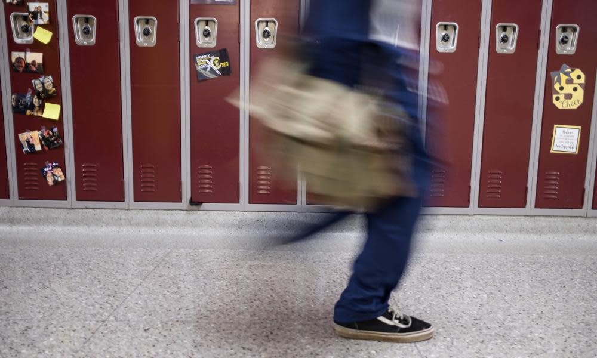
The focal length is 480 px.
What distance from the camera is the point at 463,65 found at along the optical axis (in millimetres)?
3352

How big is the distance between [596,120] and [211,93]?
9.01 ft

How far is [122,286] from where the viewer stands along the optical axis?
2295mm

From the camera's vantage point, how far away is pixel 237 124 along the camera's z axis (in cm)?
341

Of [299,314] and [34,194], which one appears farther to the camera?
[34,194]

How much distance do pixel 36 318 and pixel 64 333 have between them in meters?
0.21

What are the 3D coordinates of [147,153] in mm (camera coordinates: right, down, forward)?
(-1086, -186, 3438)

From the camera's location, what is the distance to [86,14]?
3301mm

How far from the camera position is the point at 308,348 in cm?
174

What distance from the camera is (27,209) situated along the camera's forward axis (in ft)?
11.4

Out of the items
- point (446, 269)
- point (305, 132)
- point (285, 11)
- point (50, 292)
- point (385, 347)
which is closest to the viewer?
point (305, 132)

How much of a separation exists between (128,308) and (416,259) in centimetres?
158

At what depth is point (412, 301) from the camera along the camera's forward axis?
2.16 meters

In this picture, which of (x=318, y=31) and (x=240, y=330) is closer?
(x=318, y=31)

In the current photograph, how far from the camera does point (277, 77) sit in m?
1.37

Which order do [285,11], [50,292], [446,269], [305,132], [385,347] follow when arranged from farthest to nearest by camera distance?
[285,11]
[446,269]
[50,292]
[385,347]
[305,132]

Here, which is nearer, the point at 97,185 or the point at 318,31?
the point at 318,31

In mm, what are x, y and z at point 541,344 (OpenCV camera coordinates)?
(905, 616, 1782)

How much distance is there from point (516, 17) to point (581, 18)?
45cm

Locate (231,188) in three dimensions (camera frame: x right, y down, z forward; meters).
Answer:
(-0.48, 0.07, 3.47)

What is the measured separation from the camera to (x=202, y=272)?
98.4 inches

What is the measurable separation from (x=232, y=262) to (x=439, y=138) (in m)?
1.52

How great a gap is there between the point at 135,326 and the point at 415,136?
129 centimetres
